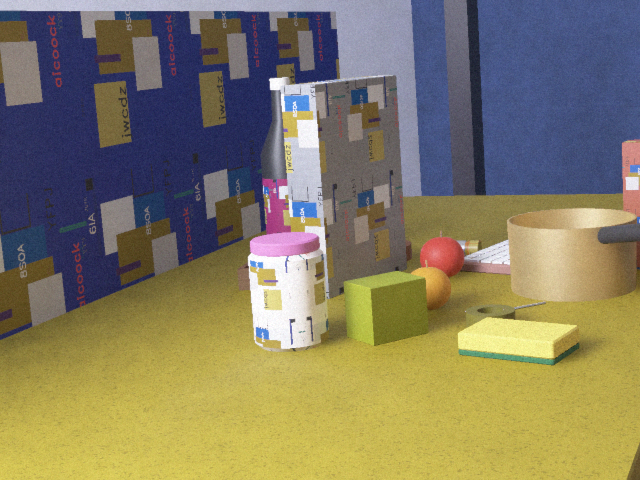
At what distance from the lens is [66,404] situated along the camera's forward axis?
1.15 metres

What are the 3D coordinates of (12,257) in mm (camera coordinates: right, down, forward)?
(-404, 23, 1465)

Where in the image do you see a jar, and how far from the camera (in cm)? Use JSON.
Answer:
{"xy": [288, 291], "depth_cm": 127.2}

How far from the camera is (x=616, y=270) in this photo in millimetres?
1435

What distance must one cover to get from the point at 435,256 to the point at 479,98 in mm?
1854

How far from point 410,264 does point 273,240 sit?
1.611ft

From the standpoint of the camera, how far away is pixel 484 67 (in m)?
4.93

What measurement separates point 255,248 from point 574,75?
138.87 inches

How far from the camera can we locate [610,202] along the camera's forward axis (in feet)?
7.27

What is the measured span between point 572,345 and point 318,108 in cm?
49.9

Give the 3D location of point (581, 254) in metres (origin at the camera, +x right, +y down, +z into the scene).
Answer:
(0.333, 0.018, 1.420)

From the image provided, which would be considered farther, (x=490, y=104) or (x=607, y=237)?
(x=490, y=104)

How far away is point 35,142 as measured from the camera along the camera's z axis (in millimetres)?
1508

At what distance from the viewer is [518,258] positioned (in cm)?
147.5

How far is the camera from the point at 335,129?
1537 millimetres

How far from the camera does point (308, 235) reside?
131.2cm

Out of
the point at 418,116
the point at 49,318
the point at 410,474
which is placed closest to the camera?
the point at 410,474

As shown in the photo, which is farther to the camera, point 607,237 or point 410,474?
point 607,237
